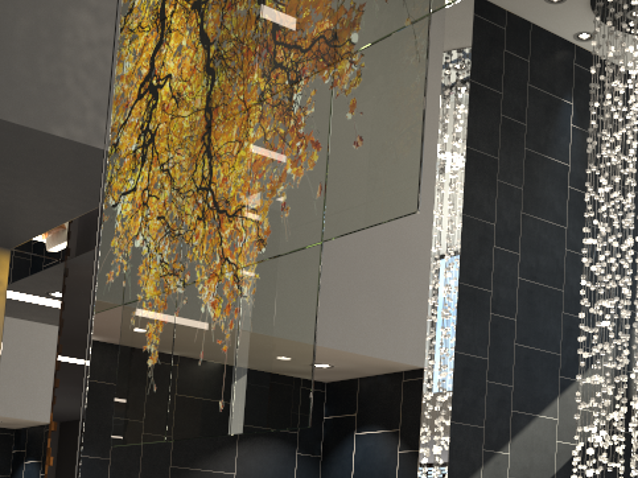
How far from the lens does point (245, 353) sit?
12.3 ft

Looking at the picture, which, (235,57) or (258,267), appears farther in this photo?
(235,57)

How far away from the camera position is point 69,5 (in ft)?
8.58

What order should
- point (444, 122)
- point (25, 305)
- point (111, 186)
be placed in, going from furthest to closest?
point (444, 122) → point (111, 186) → point (25, 305)

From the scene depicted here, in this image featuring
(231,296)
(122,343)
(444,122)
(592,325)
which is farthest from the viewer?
(592,325)

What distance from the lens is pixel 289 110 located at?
3833 mm

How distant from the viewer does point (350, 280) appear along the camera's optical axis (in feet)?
27.7

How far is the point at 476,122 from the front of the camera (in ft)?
31.1

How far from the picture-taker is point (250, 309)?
378 cm

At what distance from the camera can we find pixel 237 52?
4220 millimetres

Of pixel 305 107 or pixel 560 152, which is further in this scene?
pixel 560 152

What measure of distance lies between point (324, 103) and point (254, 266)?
57 cm

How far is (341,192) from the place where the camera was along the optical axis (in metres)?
3.48

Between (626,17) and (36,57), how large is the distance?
26.5ft

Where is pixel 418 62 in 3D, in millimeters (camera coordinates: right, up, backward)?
(280, 481, -3309)

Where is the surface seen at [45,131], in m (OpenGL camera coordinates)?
(-0.57, 0.22, -2.52)

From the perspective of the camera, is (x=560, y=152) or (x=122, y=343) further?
(x=560, y=152)

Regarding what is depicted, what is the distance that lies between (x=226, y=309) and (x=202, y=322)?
16 centimetres

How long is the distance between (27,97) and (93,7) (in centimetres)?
27

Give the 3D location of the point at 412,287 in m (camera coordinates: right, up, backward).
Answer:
(0.72, -0.37, -8.77)

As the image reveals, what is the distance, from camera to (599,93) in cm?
1047

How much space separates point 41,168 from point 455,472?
6.68m

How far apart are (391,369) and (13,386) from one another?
6.64 m
